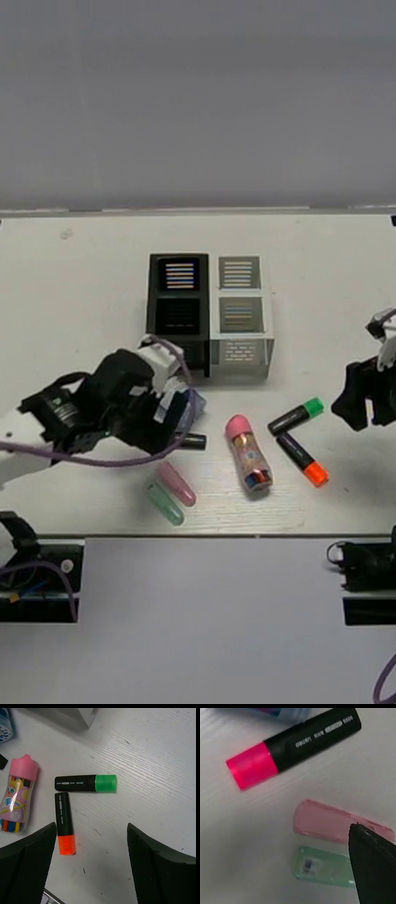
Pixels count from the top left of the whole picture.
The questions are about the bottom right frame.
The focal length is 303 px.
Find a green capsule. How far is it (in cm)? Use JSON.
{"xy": [322, 865], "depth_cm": 24.2}
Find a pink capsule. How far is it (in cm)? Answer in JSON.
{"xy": [341, 822], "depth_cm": 23.9}
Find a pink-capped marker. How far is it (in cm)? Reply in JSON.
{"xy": [294, 746], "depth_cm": 22.2}
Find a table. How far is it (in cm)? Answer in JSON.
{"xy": [265, 832], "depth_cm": 24.7}
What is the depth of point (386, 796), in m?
0.250
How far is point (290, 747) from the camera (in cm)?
22.2
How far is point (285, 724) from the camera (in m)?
0.233
